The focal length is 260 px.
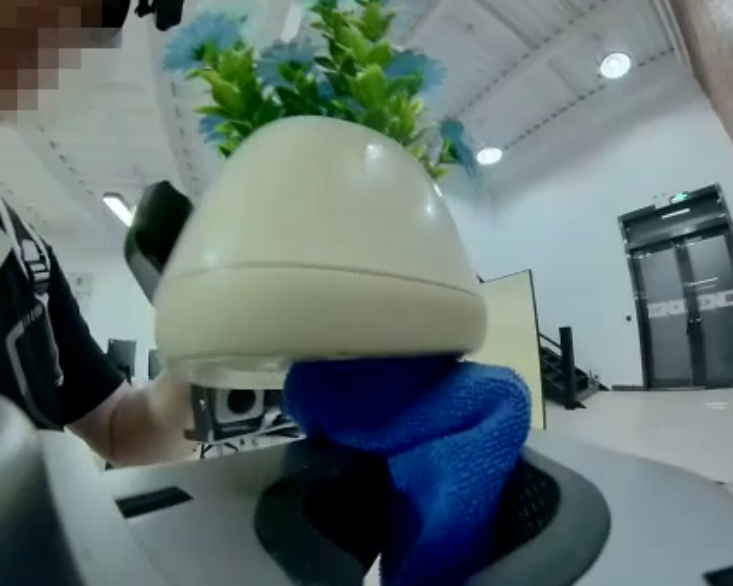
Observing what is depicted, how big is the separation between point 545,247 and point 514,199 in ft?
5.198

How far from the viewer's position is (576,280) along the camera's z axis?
4.032 metres

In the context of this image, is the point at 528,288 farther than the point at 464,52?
No

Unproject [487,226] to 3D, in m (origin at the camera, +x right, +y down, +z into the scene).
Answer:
(3.051, -1.754, 6.082)

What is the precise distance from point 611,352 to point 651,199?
2955 millimetres

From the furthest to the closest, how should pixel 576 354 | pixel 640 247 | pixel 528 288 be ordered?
1. pixel 576 354
2. pixel 640 247
3. pixel 528 288

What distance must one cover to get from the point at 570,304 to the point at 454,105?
4.909 metres

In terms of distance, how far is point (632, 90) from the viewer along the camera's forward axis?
2519mm

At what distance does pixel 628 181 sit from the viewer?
2960 mm

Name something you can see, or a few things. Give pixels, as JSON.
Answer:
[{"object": "blue woven cloth", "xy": [421, 462]}]

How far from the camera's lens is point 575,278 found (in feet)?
13.304

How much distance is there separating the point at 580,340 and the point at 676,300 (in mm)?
1972

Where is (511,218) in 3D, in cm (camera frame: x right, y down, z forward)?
(348.5, -189.7, 556.9)

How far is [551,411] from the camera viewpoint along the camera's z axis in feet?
10.501

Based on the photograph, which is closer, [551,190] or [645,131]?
[645,131]

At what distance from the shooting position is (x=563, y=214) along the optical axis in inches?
169.07

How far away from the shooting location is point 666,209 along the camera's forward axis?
2389 mm

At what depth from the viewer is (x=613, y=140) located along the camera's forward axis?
10.217 feet
